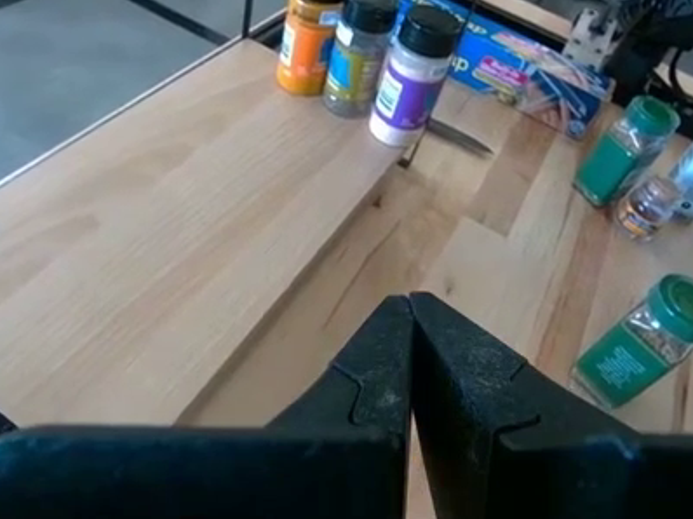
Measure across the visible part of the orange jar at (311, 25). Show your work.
True size: about 4.1 cm
Edge pixels: (286, 19), (333, 31)
Size in pixels = sqrt((333 - 286)^2 + (31 - 19)^2) = 49 px
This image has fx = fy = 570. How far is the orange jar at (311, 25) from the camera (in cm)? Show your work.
Distance = focal length * true size / size in pixels = 570 * 4.1 / 49 = 47.7 cm
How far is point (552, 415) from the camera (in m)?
0.061
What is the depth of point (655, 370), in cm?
36.2
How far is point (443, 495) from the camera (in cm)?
8.0
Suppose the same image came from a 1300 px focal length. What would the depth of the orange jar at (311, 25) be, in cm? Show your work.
Distance = focal length * true size / size in pixels = 1300 * 4.1 / 49 = 108.8 cm
